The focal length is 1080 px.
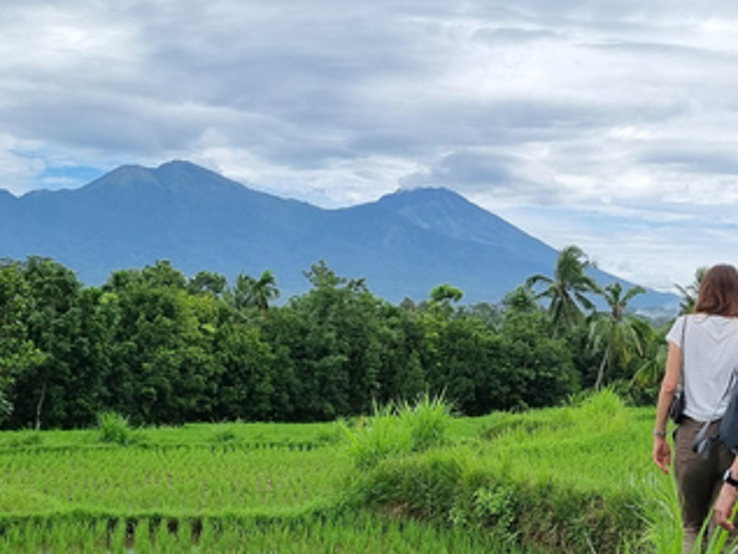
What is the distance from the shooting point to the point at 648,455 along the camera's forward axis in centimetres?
1081

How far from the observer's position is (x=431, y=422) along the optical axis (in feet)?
39.7

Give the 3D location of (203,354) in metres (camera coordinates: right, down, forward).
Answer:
(-4.76, 2.32, 31.89)

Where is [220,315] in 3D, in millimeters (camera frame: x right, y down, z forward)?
(-4606, 1259, 34362)

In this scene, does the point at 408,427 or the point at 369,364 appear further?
the point at 369,364

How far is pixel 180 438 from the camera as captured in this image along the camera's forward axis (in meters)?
19.4

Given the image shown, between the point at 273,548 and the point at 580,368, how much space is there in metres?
36.7

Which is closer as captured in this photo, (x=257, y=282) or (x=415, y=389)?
(x=415, y=389)

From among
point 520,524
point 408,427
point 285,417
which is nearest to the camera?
point 520,524

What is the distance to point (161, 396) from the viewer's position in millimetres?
31360

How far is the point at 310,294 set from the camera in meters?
36.8

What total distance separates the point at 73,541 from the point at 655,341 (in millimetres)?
32450

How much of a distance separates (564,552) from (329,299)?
2829 centimetres

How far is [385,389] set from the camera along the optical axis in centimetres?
3774

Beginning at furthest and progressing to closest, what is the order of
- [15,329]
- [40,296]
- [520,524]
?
[40,296]
[15,329]
[520,524]

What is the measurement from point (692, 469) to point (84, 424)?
26555 mm

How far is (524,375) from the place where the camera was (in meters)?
40.3

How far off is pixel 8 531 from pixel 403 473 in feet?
11.6

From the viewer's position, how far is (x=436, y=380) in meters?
38.8

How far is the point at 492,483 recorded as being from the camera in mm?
9208

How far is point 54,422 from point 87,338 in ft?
7.71

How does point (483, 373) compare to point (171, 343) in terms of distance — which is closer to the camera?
point (171, 343)

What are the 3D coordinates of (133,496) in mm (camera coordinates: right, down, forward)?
(-2550, 2414, 11872)
